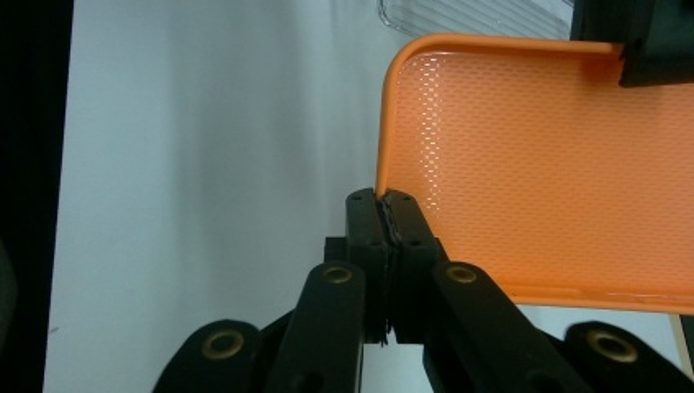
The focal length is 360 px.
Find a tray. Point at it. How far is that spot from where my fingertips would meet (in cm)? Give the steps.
Where the fingertips would meet: pixel (374, 216), depth: about 11.2 cm
Tray: pixel (539, 156), depth: about 9.2 cm
Forward = object depth - fingertip depth = 9.2 - 11.2 = -2.0 cm
Right of the fingertips: about 4.1 cm
Down from the fingertips: about -1.7 cm
Straight-line distance = sqrt(forward^2 + right^2 + down^2) = sqrt((-2.0)^2 + 4.1^2 + (-1.7)^2) = 4.9 cm
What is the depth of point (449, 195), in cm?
9.6
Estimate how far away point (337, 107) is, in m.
0.20
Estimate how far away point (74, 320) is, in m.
0.12
